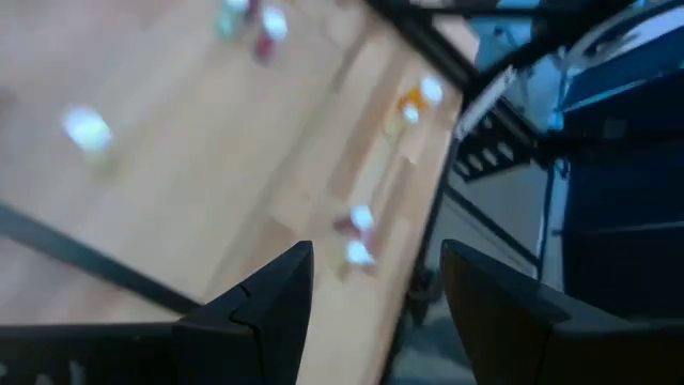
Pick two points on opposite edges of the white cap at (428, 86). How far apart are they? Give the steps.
True span ~ 4.5 cm
Edge pixels: (422, 80), (441, 99)
Span in pixels = sqrt((441 - 422)**2 + (99 - 80)**2) = 27 px
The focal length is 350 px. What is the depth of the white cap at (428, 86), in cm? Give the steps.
Depth = focal length * true span / span in pixels = 350 * 4.5 / 27 = 58.3 cm
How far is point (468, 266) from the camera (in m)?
0.086
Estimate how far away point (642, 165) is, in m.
2.123
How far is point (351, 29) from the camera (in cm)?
59.2
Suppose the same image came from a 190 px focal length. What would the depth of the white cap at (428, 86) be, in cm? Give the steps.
Depth = focal length * true span / span in pixels = 190 * 4.5 / 27 = 31.7 cm
